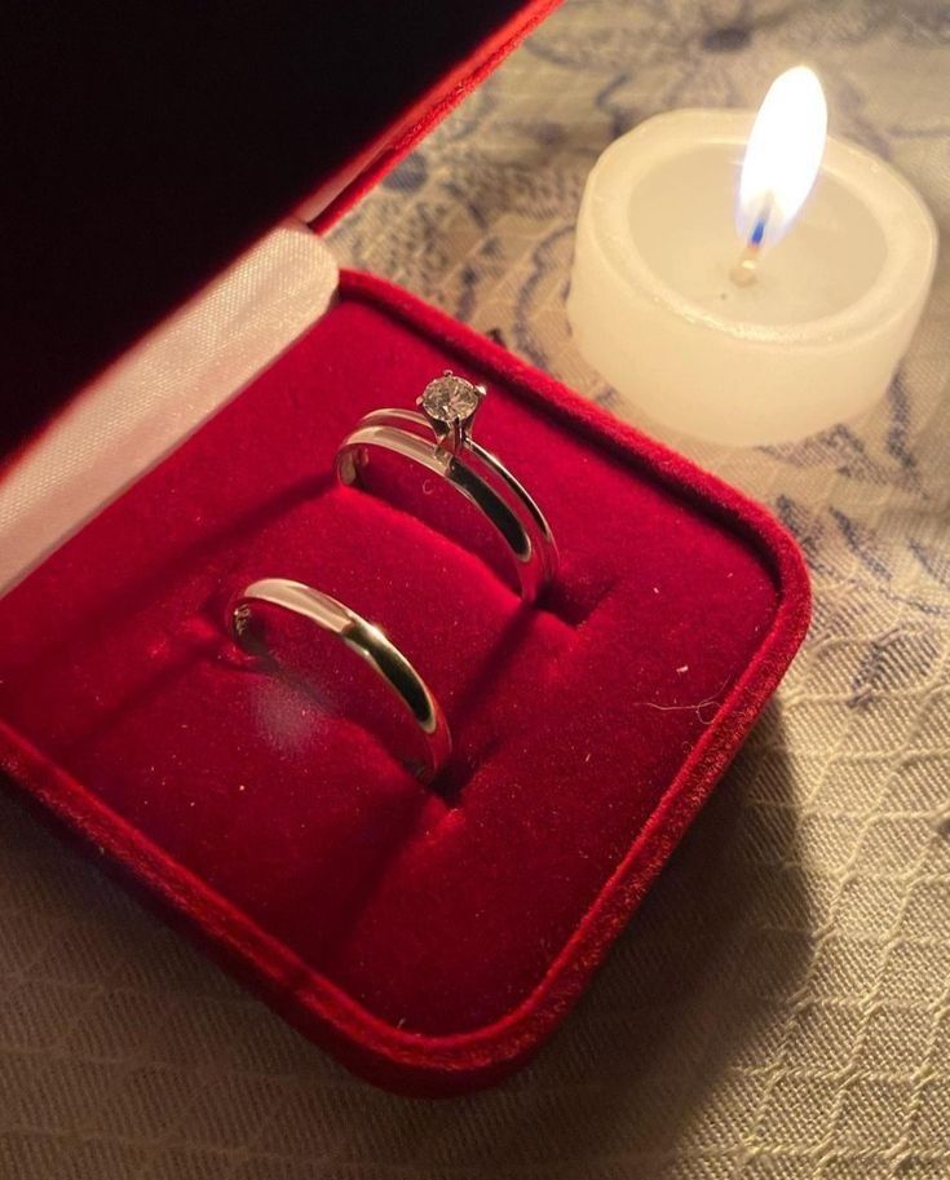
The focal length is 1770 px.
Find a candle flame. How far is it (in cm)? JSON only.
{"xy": [781, 157], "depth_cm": 16.6}
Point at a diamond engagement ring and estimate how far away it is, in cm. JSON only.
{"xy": [460, 471], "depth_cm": 15.1}
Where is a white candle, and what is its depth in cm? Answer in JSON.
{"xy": [790, 296], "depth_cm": 17.9}
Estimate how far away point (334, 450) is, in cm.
16.4
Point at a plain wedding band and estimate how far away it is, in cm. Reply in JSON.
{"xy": [363, 648], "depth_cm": 14.1}
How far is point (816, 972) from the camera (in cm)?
15.0
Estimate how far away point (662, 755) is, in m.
0.149
